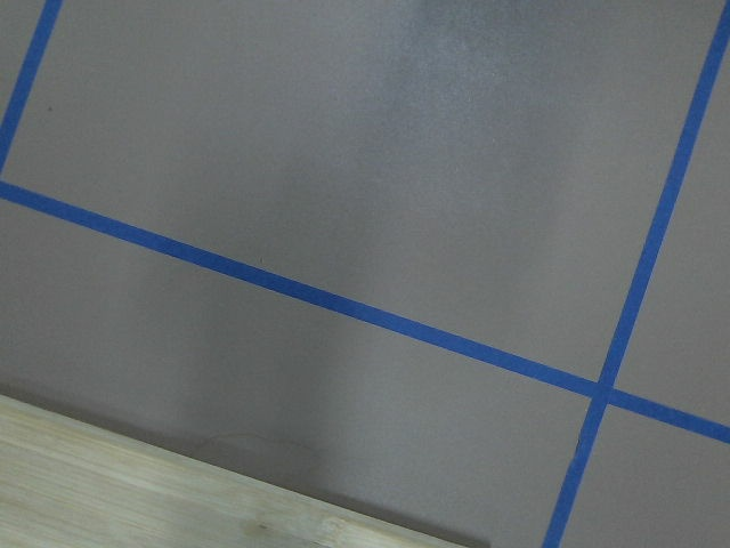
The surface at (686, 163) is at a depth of 12.9 inches.
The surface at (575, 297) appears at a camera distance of 12.8 inches.
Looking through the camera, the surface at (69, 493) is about 12.0 inches away.
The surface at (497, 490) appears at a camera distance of 12.8 inches.
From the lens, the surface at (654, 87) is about 12.9 inches away.
